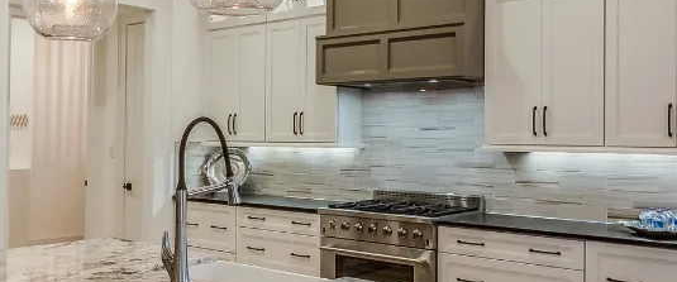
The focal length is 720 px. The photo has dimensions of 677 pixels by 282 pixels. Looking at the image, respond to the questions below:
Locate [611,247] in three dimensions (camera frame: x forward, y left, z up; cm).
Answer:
(337, -127, -49)

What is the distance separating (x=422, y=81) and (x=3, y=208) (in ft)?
8.78

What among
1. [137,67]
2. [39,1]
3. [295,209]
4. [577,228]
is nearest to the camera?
[39,1]

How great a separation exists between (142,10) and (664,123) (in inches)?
146

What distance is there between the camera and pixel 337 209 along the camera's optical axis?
4321 millimetres

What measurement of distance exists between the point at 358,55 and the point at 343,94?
1.45ft

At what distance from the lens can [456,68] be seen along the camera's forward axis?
398 cm

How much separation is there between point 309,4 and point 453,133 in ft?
4.44

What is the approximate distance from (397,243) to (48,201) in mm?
4497

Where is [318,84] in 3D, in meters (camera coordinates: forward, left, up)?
(4.70, 0.14, 0.38)

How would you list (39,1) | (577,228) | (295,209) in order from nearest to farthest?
(39,1) < (577,228) < (295,209)

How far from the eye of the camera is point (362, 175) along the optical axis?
4.95 meters

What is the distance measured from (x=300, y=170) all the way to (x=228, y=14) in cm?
321

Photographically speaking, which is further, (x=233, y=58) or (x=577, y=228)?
(x=233, y=58)

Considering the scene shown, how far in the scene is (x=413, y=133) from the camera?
4679mm

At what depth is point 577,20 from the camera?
145 inches

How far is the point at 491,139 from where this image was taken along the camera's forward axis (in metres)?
4.03

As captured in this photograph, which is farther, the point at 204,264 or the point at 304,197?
the point at 304,197

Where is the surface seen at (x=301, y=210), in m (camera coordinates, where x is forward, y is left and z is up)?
(4.56, 0.24, -0.44)

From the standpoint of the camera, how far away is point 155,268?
7.56 ft

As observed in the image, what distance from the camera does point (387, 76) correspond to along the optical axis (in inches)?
168

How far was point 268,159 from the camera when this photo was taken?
18.2 feet

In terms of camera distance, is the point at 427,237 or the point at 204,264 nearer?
the point at 204,264
